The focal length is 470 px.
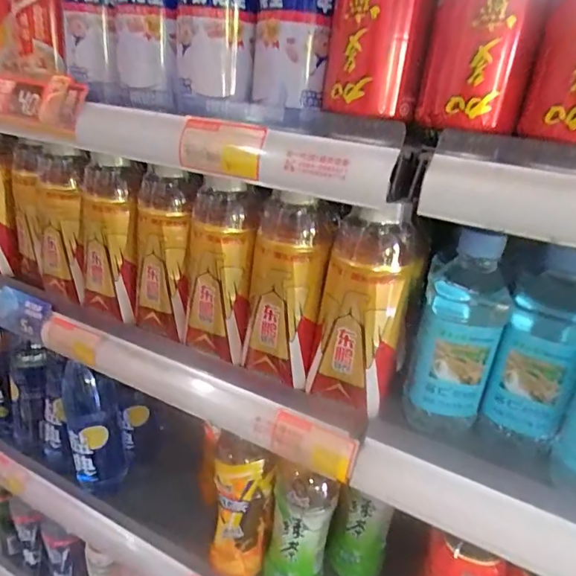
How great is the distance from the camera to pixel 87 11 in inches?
15.17

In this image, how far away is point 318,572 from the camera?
51.8 centimetres

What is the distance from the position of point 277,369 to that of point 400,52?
264 mm

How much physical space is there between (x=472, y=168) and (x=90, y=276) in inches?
15.35

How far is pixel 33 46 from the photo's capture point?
43.1 centimetres

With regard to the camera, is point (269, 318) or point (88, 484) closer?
point (269, 318)

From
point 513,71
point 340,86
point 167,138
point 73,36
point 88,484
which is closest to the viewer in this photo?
point 513,71

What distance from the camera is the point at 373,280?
1.135 feet

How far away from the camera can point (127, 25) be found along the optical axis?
38.4 cm

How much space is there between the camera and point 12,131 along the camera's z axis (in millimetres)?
437

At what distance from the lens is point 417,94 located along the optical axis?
31.6 centimetres

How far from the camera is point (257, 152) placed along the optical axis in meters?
0.33

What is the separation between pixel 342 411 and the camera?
395 mm

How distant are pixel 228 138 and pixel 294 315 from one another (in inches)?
5.83

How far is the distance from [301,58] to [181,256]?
20.3 cm

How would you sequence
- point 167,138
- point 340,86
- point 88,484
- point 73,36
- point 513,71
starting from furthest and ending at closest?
1. point 88,484
2. point 73,36
3. point 167,138
4. point 340,86
5. point 513,71

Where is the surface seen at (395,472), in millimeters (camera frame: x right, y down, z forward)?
(84, 144, 370)

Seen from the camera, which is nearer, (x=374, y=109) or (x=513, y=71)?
(x=513, y=71)

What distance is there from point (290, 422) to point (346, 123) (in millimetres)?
241

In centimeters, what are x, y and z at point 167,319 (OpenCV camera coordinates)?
(-11.7, 3.1, 46.1)

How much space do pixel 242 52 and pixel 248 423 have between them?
0.30 meters

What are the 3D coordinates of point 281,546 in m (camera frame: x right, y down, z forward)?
(-0.007, 0.272, 0.499)

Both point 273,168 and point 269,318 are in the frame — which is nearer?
point 273,168
